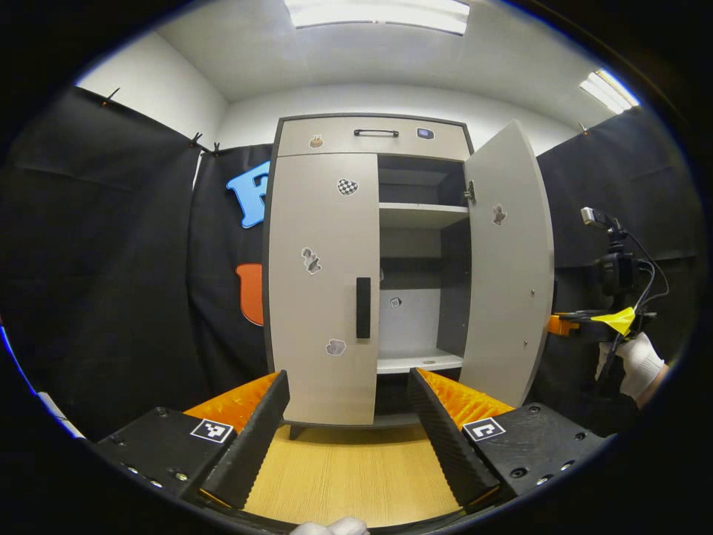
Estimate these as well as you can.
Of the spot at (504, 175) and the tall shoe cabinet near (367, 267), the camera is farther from the tall shoe cabinet near (367, 267).
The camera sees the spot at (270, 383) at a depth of 12 centimetres.
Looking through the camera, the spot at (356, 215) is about 52 centimetres away.
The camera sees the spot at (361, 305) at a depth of 49 centimetres.
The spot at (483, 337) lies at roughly 45 centimetres from the camera.
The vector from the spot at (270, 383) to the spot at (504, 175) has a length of 49 centimetres.
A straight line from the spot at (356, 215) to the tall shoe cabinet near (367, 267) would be 14 centimetres long.
